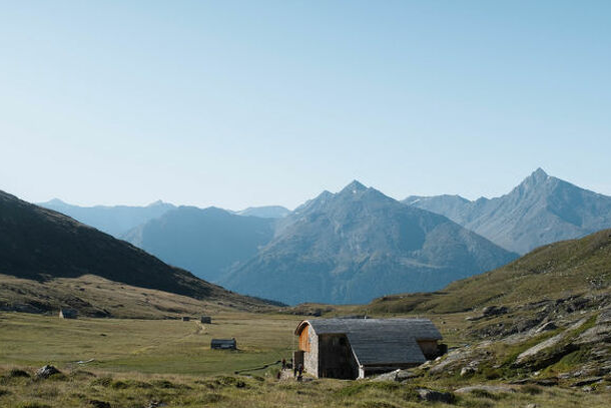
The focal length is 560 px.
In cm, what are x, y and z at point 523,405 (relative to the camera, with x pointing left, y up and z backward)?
(-1167, -1088, -3086)

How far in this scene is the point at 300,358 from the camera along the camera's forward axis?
67864 mm

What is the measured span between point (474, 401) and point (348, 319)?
35439mm

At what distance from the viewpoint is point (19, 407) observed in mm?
27948

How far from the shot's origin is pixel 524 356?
50.8 metres

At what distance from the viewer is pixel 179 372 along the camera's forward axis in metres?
72.4

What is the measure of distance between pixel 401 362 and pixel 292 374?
12.4 metres

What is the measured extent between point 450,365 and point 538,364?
28.2ft

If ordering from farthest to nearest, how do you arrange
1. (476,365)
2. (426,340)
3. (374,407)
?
1. (426,340)
2. (476,365)
3. (374,407)

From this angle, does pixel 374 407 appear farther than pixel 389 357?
No

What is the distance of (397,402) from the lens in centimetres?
3009

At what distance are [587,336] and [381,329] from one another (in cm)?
2200

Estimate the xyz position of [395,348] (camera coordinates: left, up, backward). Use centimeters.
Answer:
(-978, -1599, -6227)

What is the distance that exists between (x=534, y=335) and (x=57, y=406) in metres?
46.6

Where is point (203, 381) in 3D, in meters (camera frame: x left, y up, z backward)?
(7.98, -13.87, -43.07)

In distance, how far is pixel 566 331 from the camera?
52.8 metres

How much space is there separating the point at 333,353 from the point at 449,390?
96.3 feet

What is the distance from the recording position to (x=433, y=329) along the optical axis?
218ft

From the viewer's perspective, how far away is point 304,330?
68.3 metres

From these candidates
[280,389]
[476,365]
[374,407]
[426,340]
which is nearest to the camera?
[374,407]

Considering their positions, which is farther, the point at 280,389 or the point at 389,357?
the point at 389,357

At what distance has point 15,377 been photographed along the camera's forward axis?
125 ft
